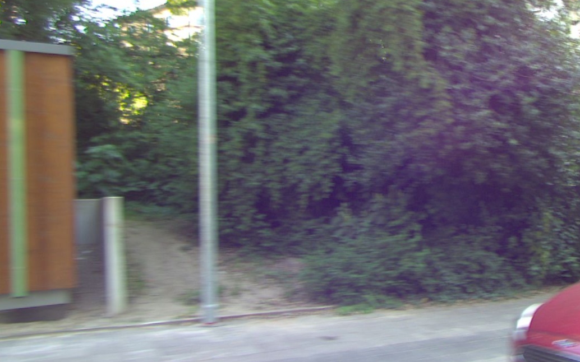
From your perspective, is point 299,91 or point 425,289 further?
point 299,91

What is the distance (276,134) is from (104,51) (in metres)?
5.14

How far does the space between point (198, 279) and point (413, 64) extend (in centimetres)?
422

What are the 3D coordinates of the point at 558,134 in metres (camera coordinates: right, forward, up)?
(4.15, 8.04, 0.71)

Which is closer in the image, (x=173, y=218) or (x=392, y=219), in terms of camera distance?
(x=392, y=219)

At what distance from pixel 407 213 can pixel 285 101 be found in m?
2.98

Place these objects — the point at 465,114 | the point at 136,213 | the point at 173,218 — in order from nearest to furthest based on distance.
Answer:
the point at 465,114
the point at 173,218
the point at 136,213

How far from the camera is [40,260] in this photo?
22.6 feet

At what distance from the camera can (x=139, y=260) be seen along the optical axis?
841 centimetres

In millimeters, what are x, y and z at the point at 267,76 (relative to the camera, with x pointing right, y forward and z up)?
(-350, 9911, 1752)

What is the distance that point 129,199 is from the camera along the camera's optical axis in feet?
40.7

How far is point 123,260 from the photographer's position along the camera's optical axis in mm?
8520

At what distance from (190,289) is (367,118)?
4.36 m

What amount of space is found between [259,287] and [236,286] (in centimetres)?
32

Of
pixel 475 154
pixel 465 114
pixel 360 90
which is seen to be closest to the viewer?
pixel 465 114

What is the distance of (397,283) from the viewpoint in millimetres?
8139

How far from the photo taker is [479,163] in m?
8.11

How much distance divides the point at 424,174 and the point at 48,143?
4.92 metres

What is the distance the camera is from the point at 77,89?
13507mm

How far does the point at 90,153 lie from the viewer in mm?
14021

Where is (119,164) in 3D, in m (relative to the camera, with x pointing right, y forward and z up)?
(-3.68, 13.12, 0.34)

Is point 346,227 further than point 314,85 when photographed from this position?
No

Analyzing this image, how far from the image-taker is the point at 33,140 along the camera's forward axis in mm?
6881
